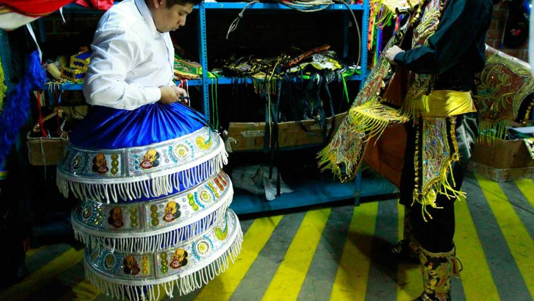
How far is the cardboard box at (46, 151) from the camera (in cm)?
218.6
